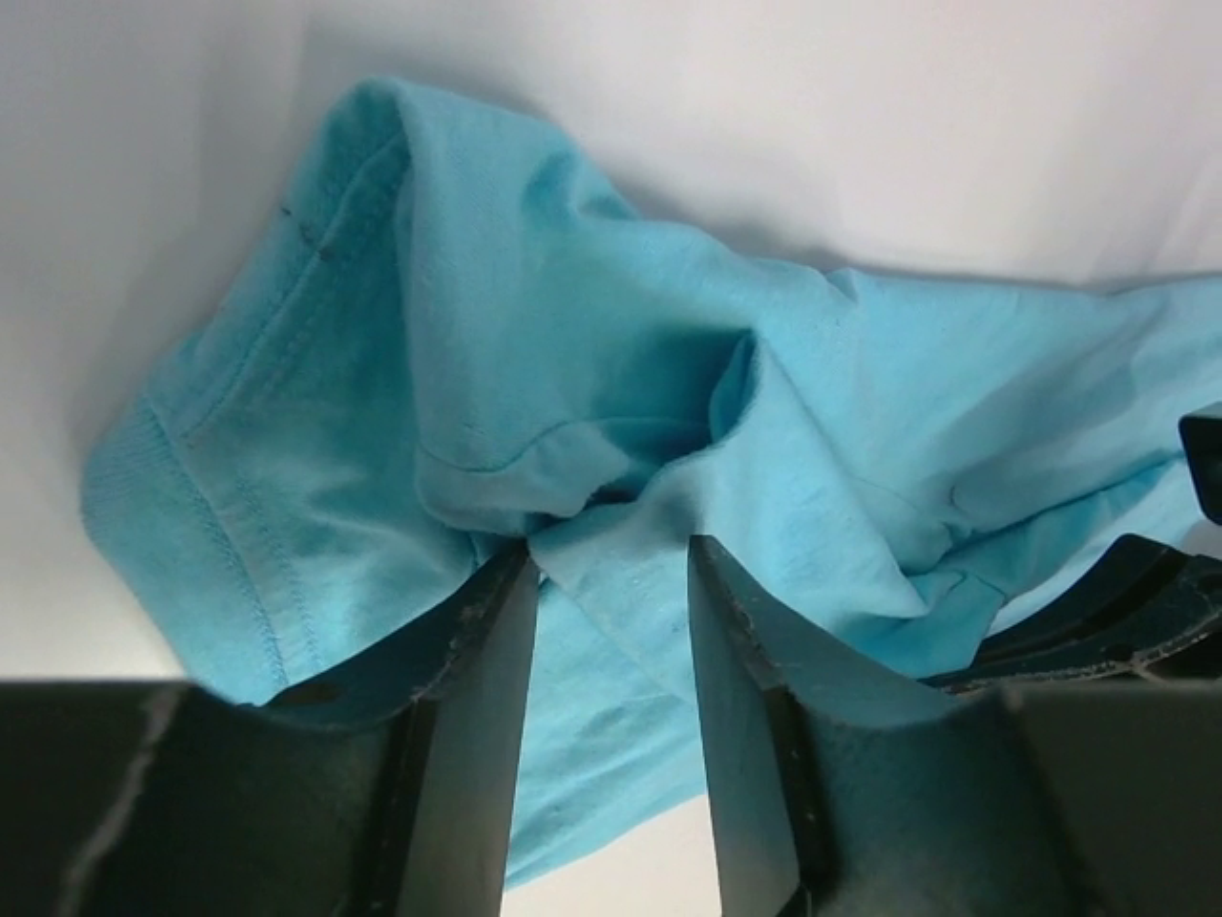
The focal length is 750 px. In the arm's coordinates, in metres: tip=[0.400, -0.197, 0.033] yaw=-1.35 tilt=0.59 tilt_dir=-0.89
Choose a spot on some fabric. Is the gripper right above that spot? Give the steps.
Fabric: at (461, 358)
Going straight down, the gripper lands at: (605, 541)
Offset right in the picture ≈ -0.026 m
Offset up in the picture ≈ 0.051 m
Picture right, in the arm's axes = (cos(yaw), sin(yaw)) = (cos(-1.35), sin(-1.35)) = (0.219, -0.976)
Picture up, in the arm's axes = (-sin(yaw), cos(yaw)) = (0.976, 0.219)
Move = offset right * picture right + offset up * picture up = -0.026 * (0.219, -0.976) + 0.051 * (0.976, 0.219) = (0.044, 0.037) m
Goal = tip + move = (0.400, -0.197) + (0.044, 0.037) = (0.444, -0.160) m
Distance to move = sqrt(0.044^2 + 0.037^2) = 0.057 m
Lined up (within 0.02 m)? 0.057 >= 0.02, so no
